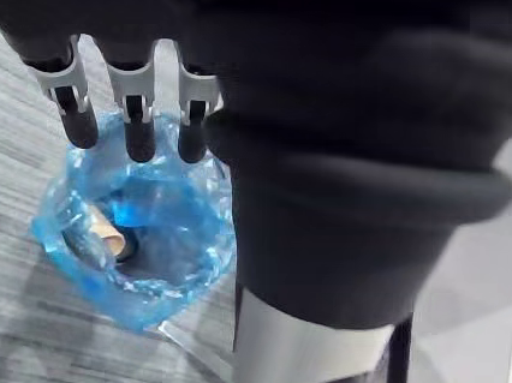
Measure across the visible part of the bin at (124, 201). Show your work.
Actual size ≈ 22.1 cm
Opposite edges: (69, 146), (212, 289)
Apparent size = √((212 - 69)² + (289 - 146)²) = 202 px
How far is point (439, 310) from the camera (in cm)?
89.9
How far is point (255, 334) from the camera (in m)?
0.077
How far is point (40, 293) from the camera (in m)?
0.535
